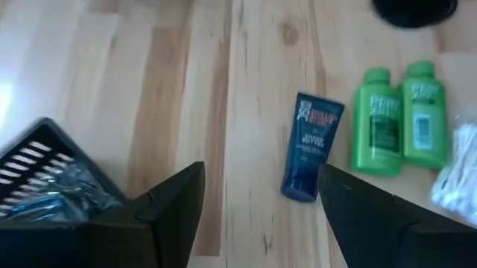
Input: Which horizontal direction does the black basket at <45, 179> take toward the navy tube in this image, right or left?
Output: Right
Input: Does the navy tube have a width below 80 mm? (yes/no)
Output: Yes
